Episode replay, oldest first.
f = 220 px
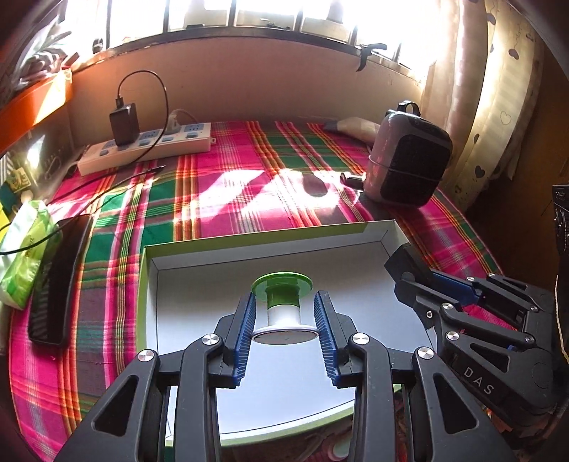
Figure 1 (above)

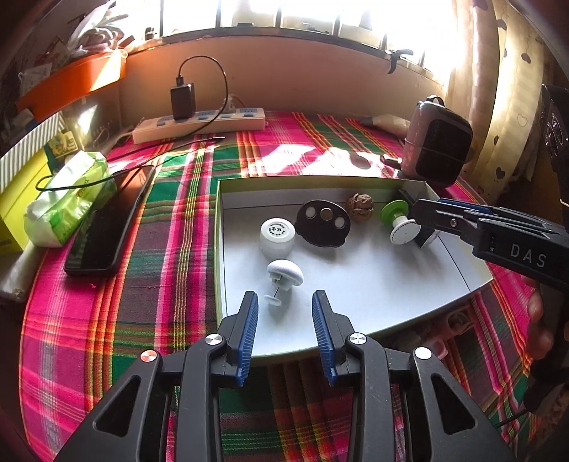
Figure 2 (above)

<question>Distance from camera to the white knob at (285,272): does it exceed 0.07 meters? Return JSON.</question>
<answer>{"value": true}</answer>
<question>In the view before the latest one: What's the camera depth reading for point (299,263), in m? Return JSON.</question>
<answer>{"value_m": 0.200}</answer>
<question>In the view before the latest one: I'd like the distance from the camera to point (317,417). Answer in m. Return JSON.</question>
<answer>{"value_m": 0.116}</answer>
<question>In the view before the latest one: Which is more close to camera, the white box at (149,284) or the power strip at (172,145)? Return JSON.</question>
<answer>{"value": "white box"}</answer>
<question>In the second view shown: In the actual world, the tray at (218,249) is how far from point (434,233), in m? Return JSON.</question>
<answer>{"value_m": 0.195}</answer>
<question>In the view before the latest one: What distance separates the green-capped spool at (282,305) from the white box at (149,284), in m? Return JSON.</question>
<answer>{"value_m": 0.114}</answer>
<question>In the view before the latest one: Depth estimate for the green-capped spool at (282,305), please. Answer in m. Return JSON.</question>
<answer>{"value_m": 0.103}</answer>
